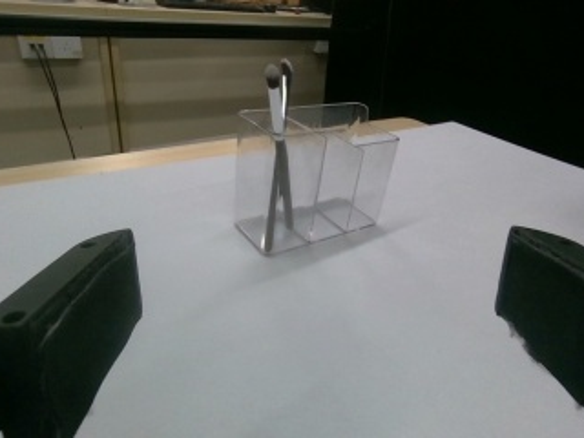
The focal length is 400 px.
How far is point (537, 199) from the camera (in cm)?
45.9
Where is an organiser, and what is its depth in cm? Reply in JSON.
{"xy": [322, 183], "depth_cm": 30.6}
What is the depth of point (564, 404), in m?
0.224
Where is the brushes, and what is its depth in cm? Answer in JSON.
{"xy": [281, 154], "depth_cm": 27.1}
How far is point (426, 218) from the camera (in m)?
0.397
